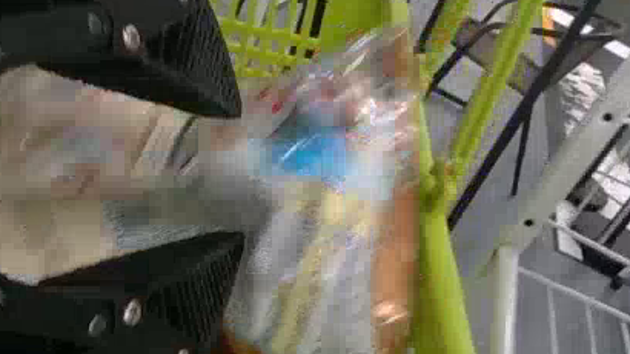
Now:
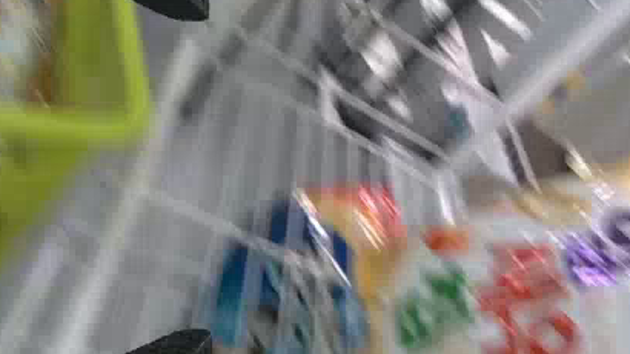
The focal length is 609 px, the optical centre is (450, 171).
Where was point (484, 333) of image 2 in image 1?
out of view
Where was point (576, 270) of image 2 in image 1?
out of view
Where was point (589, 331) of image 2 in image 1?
out of view
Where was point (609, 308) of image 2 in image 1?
out of view
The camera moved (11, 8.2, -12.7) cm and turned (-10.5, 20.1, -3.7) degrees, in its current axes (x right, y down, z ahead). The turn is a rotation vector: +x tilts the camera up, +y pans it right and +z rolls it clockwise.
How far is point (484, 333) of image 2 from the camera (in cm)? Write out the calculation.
Match in image 1: out of view, so can't triangulate
Estimated depth ≈ 30.2 cm
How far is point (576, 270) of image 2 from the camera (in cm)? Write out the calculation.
Match in image 1: out of view, so can't triangulate
Estimated depth ≈ 30.4 cm
